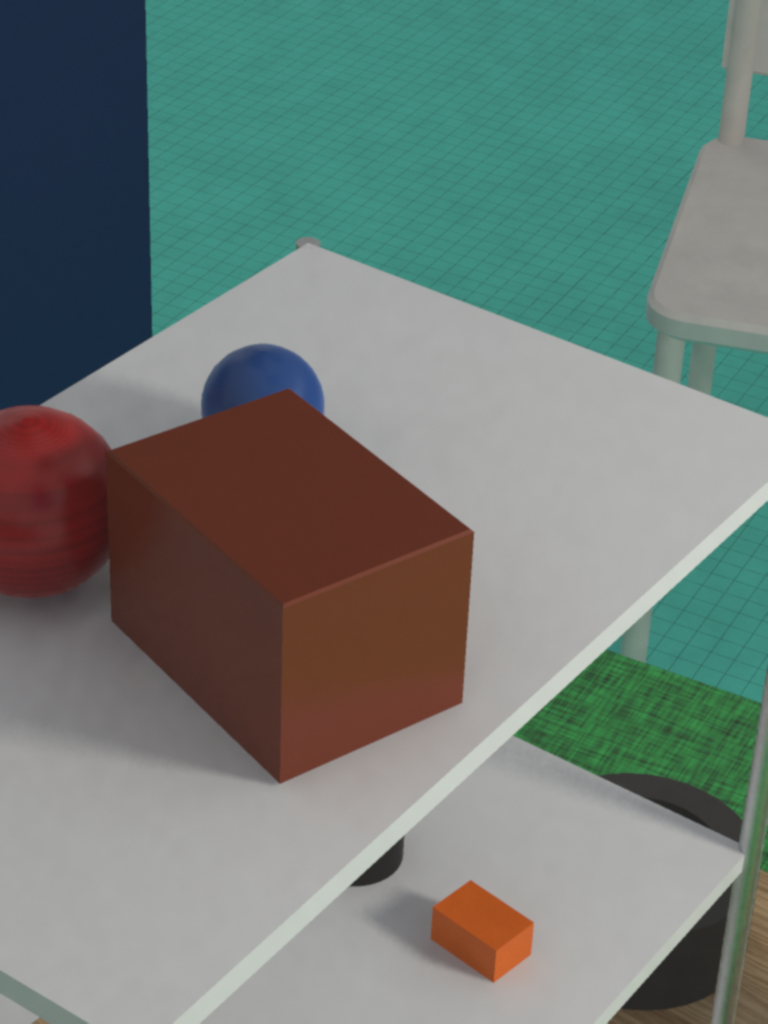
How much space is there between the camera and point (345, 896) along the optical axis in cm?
88.9

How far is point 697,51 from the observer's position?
3.983 metres

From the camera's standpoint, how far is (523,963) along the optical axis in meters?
0.864

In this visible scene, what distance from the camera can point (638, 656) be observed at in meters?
2.569

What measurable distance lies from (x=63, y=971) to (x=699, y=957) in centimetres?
55.7

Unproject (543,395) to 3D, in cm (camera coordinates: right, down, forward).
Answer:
(5.4, -4.0, 82.9)

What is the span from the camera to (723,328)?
2.322m

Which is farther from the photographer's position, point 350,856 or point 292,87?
point 292,87

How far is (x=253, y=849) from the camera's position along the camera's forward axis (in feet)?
2.088

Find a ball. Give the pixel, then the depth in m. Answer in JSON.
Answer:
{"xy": [50, 502], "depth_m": 0.688}

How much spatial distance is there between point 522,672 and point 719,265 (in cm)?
175.9

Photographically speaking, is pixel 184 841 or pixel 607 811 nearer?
pixel 184 841

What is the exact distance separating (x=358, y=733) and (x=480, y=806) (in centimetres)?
27.4

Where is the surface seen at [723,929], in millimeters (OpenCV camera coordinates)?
(154, 189, 1100)

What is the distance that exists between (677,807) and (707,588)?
160.4 centimetres

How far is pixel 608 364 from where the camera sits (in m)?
0.848

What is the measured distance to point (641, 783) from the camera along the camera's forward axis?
1170mm

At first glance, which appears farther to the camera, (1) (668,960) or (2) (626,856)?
(1) (668,960)
